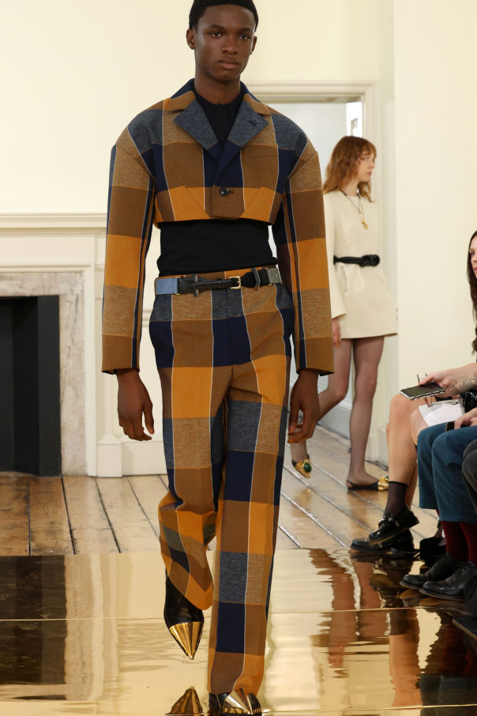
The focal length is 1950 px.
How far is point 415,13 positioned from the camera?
9.69m

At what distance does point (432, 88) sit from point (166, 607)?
588 cm

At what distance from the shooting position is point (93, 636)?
16.3 feet

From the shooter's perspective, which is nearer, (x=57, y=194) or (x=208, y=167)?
(x=208, y=167)

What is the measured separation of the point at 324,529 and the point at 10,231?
116 inches

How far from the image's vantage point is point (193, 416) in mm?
3816

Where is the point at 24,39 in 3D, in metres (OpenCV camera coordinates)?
(-1.05, -1.56, 9.58)

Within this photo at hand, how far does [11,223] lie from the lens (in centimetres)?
956

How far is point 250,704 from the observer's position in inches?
151

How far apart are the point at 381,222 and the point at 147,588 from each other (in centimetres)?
503

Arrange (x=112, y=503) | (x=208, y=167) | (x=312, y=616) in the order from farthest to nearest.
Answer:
(x=112, y=503)
(x=312, y=616)
(x=208, y=167)

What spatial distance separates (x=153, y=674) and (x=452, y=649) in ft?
2.63

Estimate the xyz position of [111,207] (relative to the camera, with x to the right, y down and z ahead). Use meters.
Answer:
(-0.25, -0.30, 3.88)

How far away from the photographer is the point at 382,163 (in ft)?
34.3

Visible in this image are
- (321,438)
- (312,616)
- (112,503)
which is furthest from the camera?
(321,438)

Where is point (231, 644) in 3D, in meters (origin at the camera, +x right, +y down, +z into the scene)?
(-0.01, 0.56, 3.81)

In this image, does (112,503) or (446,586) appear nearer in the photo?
(446,586)

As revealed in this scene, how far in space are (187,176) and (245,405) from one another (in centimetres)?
46

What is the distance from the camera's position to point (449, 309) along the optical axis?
381 inches

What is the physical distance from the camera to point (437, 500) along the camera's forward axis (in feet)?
18.9

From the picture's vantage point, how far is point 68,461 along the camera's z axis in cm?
977

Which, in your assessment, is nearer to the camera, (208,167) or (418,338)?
(208,167)

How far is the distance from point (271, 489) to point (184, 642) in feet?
1.74
